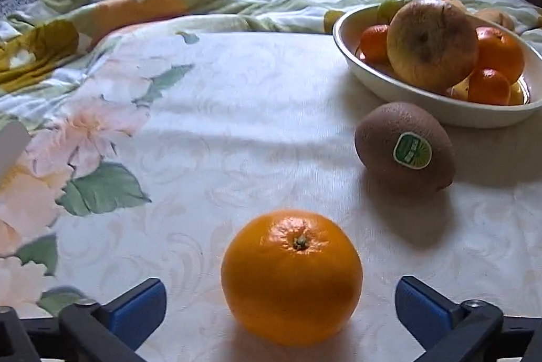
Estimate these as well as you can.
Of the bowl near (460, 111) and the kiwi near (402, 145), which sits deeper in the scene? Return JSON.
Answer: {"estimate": "bowl"}
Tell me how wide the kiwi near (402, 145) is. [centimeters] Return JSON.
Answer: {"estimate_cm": 6.0}
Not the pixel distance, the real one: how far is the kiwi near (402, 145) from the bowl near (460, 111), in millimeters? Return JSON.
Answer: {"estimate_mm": 68}
